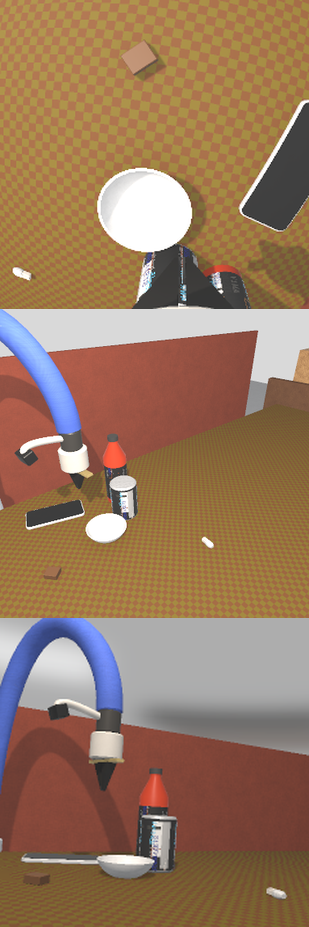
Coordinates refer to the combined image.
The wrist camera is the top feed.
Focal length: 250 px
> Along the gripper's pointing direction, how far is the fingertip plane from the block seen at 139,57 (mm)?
139
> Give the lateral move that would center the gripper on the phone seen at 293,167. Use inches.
right by 5.3
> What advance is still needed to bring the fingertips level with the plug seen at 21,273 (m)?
0.139
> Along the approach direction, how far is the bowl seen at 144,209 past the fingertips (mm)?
148
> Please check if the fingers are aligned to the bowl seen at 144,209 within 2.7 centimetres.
no
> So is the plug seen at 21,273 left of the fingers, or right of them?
left
